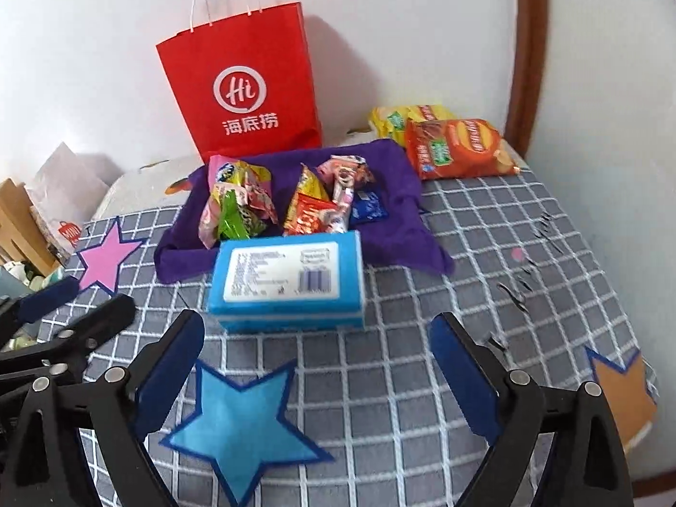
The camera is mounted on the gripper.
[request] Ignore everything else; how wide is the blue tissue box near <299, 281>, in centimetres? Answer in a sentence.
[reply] The width across the blue tissue box near <299, 281> works out to 9.8 centimetres.
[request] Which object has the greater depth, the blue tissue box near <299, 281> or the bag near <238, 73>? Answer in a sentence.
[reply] Of the blue tissue box near <299, 281> and the bag near <238, 73>, the camera is farther from the bag.
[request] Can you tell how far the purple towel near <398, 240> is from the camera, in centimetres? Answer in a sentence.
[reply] The purple towel near <398, 240> appears at a camera distance of 32.5 centimetres.
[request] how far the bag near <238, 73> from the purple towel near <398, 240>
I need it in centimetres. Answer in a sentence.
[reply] Going straight from the bag near <238, 73> to the purple towel near <398, 240> covers 33.4 centimetres.
